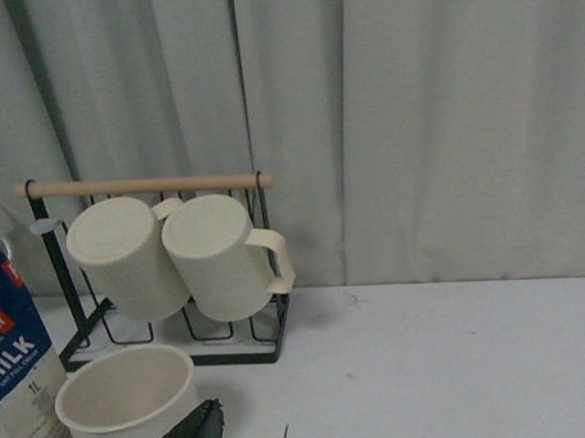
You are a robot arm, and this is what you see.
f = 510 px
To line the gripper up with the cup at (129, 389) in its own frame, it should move 20.6 cm to the left and 21.2 cm down.
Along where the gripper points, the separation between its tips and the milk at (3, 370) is 17.3 cm.
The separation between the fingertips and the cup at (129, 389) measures 38.2 cm.
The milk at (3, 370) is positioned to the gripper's left.
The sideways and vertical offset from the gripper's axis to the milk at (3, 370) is 23.9 cm to the left and 13.5 cm down.
